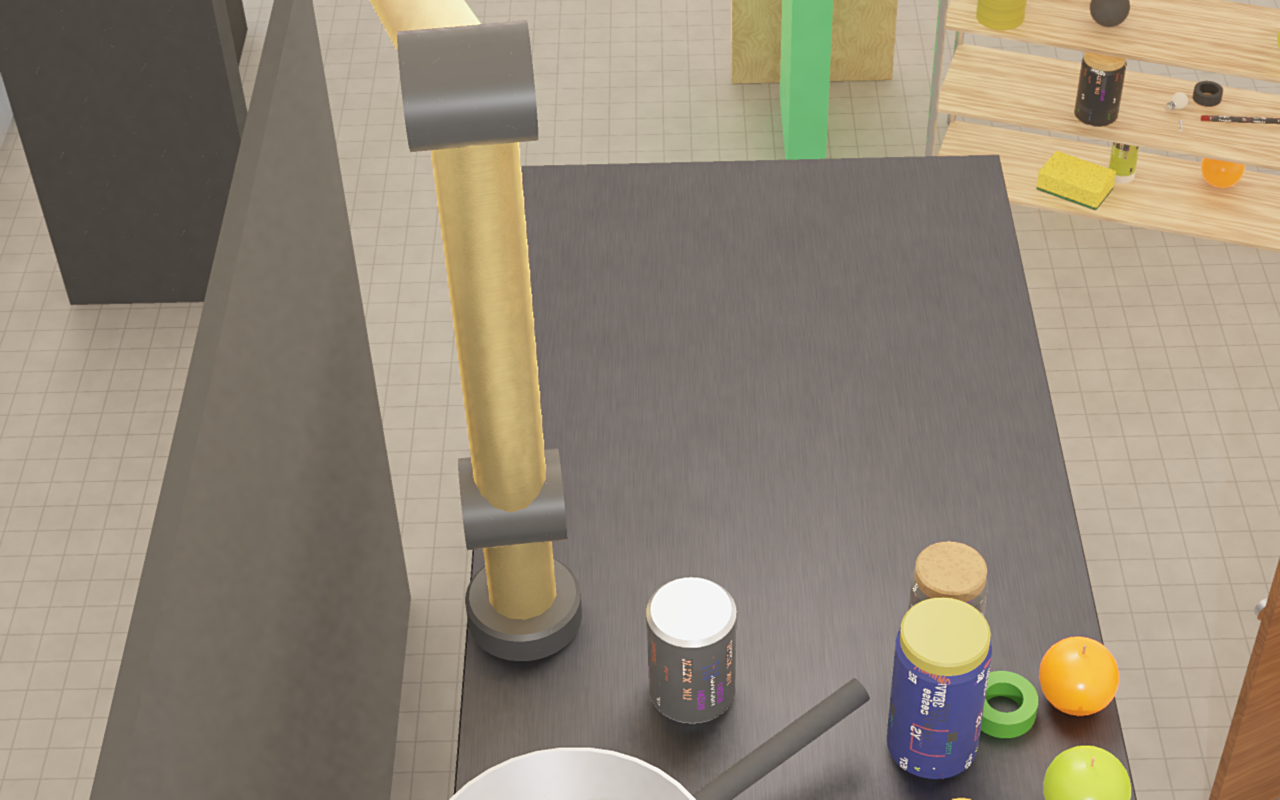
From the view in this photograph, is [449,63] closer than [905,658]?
Yes

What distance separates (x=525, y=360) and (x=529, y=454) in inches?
4.58

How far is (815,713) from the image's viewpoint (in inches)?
64.03

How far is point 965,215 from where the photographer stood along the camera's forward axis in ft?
7.152

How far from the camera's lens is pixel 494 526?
1.650 metres

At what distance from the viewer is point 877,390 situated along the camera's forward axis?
6.525 feet

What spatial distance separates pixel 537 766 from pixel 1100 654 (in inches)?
18.70

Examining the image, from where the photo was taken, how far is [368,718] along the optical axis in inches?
94.49

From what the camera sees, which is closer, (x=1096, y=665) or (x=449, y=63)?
(x=449, y=63)

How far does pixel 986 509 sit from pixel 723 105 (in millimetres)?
1859

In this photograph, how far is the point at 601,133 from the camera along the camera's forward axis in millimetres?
3562

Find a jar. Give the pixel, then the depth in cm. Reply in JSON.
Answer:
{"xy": [938, 688], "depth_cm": 156.8}

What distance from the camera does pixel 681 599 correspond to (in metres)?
1.660

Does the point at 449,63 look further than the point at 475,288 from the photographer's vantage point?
No

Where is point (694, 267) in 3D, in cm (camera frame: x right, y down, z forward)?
(5.8, -14.0, 213.0)

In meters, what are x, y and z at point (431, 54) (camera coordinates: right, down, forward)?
(-0.132, -0.218, 1.272)

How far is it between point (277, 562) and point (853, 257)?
0.690m

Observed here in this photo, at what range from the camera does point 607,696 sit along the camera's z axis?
5.669ft
